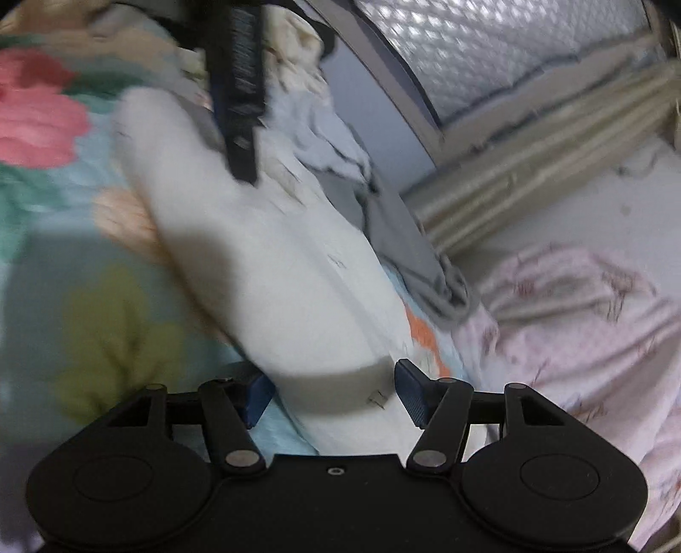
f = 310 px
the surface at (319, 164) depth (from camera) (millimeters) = 356
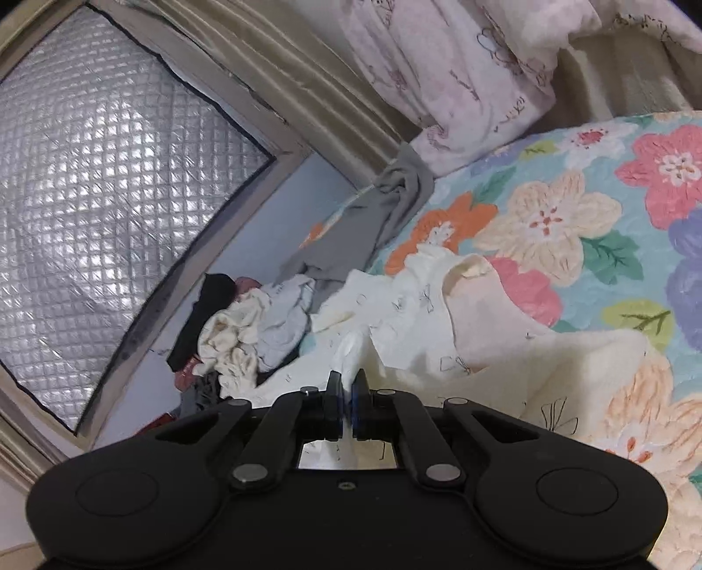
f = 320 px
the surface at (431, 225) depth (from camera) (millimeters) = 481
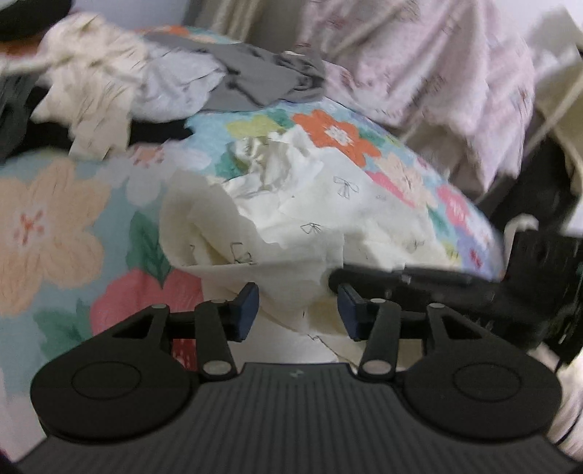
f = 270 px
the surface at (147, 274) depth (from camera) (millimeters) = 200
